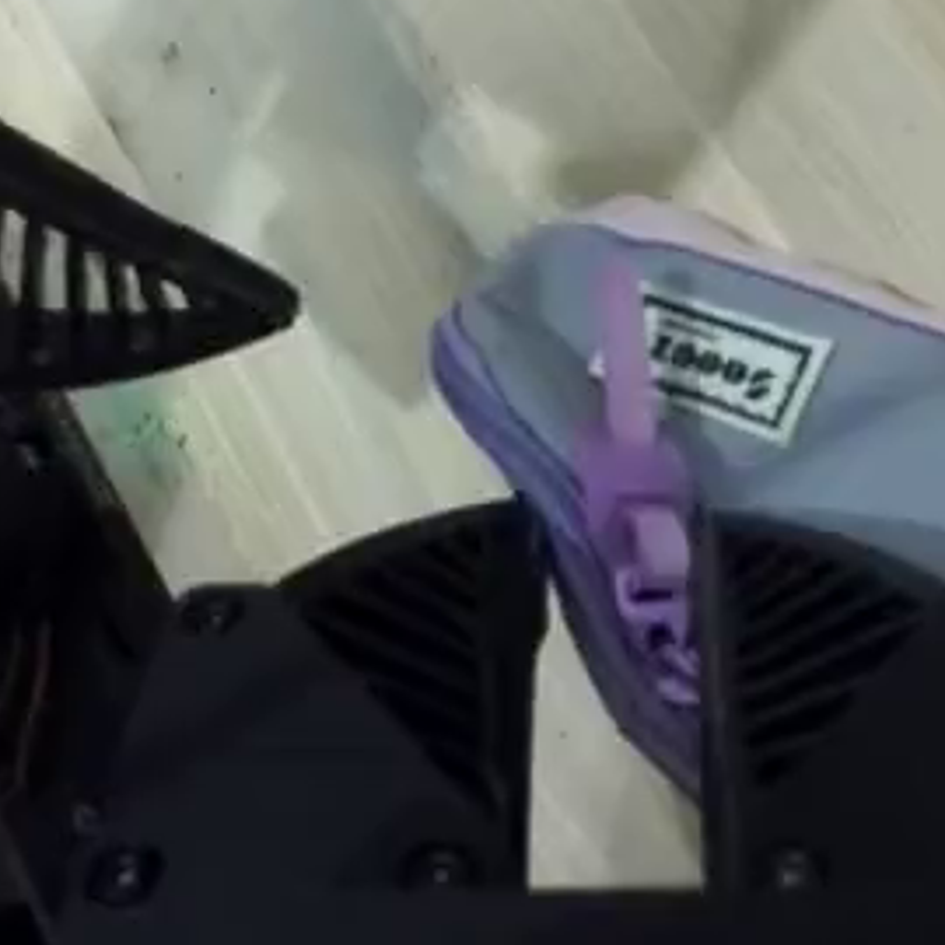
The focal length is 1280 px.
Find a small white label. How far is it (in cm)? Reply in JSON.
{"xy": [740, 365], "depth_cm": 23.0}
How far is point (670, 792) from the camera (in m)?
0.292
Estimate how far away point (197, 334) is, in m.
0.221
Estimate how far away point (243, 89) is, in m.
0.333
